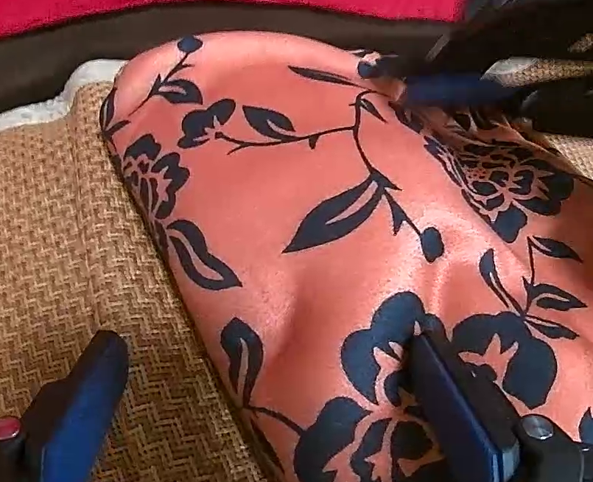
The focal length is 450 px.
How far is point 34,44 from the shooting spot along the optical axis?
294 mm

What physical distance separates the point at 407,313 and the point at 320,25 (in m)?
0.358

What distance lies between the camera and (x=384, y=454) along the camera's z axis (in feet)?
0.337

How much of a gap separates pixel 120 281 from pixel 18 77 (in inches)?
9.35

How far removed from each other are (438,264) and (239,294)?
0.197ft

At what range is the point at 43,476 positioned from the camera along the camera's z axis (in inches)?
2.50

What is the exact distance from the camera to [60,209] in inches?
8.09

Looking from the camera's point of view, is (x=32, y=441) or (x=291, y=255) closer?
(x=32, y=441)

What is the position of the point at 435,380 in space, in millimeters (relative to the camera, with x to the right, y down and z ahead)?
(33, 33, 101)

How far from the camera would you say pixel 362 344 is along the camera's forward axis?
0.379 feet

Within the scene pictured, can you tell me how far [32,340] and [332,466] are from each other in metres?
0.130

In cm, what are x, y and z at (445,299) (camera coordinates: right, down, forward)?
(4.4, 1.7, 12.7)

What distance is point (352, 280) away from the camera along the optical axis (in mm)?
125

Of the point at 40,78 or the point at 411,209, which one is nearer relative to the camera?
the point at 411,209

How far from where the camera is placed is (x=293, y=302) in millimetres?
128

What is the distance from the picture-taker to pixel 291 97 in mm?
170

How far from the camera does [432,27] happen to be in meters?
0.465

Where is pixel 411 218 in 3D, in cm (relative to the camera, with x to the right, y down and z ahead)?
(3.6, -0.7, 13.7)

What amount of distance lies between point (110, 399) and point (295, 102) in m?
0.124

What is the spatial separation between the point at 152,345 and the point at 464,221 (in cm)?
12.5

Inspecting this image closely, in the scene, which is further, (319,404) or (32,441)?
(319,404)

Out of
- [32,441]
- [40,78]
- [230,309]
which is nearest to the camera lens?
[32,441]

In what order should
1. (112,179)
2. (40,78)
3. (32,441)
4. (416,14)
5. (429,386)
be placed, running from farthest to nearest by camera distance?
(416,14) → (40,78) → (112,179) → (429,386) → (32,441)
